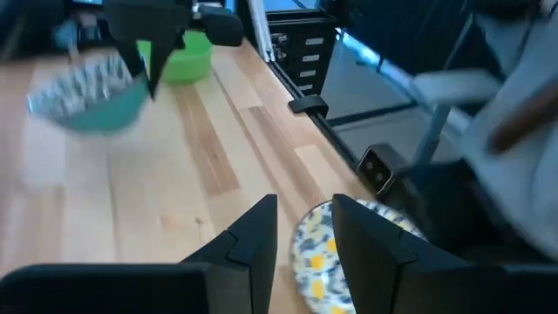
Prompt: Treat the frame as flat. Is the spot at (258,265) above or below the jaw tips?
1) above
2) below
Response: 2

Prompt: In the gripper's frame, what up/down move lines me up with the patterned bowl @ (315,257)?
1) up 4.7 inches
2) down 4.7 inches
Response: 2

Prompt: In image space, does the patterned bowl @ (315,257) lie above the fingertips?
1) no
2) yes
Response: 1

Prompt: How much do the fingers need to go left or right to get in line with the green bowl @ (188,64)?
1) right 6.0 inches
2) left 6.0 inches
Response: 2

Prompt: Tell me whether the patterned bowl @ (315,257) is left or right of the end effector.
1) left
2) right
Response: 2

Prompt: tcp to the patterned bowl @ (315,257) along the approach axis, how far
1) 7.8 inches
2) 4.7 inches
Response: 2

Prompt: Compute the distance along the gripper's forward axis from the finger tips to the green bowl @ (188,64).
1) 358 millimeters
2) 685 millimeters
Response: 1

